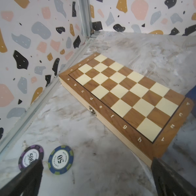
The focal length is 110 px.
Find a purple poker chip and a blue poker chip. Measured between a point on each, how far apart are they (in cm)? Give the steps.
Purple poker chip: pixel (31, 157), depth ≈ 18.1 cm
Blue poker chip: pixel (60, 159), depth ≈ 17.3 cm
Gap in the image plane ≈ 5.1 cm
Depth gap = 18.1 − 17.3 = 0.8 cm
Straight-line distance = √(gap in the image plane² + depth gap²) = √(5.1² + 0.8²) = 5.2 cm
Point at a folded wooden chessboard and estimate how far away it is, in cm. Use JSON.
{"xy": [126, 96], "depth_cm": 19.4}
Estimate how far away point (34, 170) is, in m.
0.08
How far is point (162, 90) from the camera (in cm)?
19.4
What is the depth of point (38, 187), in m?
0.09
